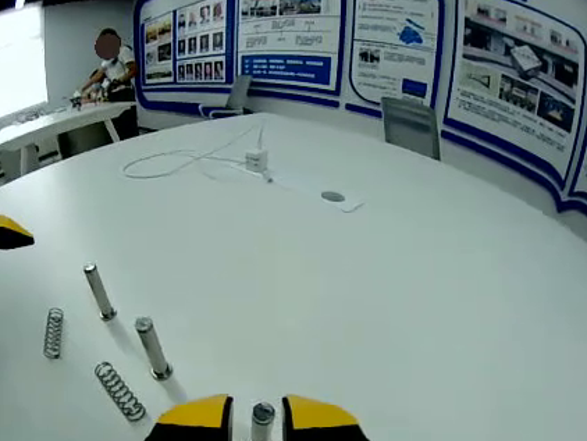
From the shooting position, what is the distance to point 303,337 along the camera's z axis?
233 mm

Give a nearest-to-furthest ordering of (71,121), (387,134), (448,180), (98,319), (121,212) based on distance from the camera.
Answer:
(98,319)
(121,212)
(448,180)
(387,134)
(71,121)

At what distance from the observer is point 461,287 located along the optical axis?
316 mm

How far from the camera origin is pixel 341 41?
6.406 ft

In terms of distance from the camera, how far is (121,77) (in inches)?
80.46

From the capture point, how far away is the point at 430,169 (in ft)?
2.527

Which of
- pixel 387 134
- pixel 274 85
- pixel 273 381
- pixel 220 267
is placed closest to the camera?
pixel 273 381

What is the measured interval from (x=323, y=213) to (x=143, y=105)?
4.691 metres

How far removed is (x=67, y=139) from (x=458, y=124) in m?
3.486

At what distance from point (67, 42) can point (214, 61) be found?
7.952 feet

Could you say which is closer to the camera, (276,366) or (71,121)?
(276,366)

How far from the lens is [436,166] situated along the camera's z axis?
0.817m

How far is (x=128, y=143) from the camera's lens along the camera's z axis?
2.443 ft

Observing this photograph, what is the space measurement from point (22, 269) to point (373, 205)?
1.760ft

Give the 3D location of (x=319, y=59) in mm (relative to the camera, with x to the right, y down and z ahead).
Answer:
(240, -1318, 2133)

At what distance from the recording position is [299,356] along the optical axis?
21.5 cm

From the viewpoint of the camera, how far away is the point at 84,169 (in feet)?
1.850

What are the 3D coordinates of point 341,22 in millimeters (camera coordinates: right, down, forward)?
(412, -1535, 1879)

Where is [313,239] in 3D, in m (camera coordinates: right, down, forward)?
(0.025, 0.024, 0.368)

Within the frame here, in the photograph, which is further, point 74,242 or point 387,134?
point 387,134

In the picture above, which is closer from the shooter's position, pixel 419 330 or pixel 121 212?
pixel 419 330

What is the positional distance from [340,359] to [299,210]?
10.02 inches

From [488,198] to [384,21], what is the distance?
5.644ft
